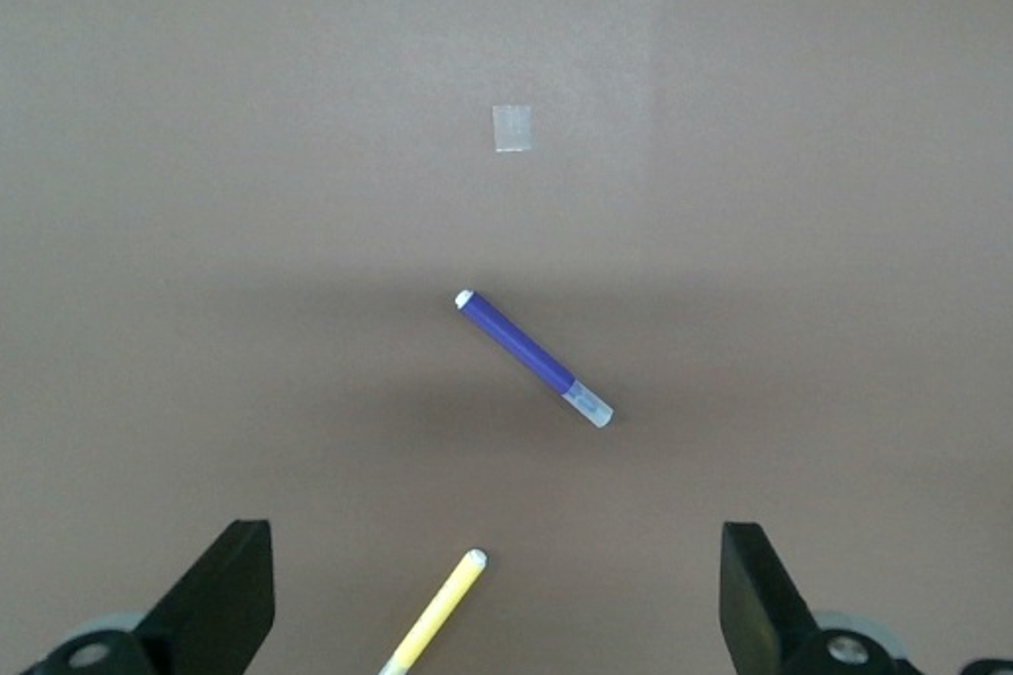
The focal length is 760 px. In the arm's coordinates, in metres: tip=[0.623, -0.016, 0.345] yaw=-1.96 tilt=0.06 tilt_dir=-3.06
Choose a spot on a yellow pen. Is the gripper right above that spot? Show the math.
Yellow pen: pixel (472, 566)
Going straight down, the gripper lands at: (517, 271)
Error right in the picture ≈ -0.038 m
Error up in the picture ≈ -0.203 m
Picture right, in the arm's axes = (cos(yaw), sin(yaw)) = (cos(-1.96), sin(-1.96)) = (-0.379, -0.925)
Picture up, in the arm's axes = (-sin(yaw), cos(yaw)) = (0.925, -0.379)
Move = error right · picture right + error up · picture up = -0.038 · (-0.379, -0.925) + (-0.203) · (0.925, -0.379) = (-0.173, 0.112) m
Goal = tip + move = (0.623, -0.016) + (-0.173, 0.112) = (0.450, 0.096) m
Distance to move = √((-0.173)² + 0.112²) = 0.206 m
Lined up (within 0.02 m)? 0.206 ≥ 0.02, so no
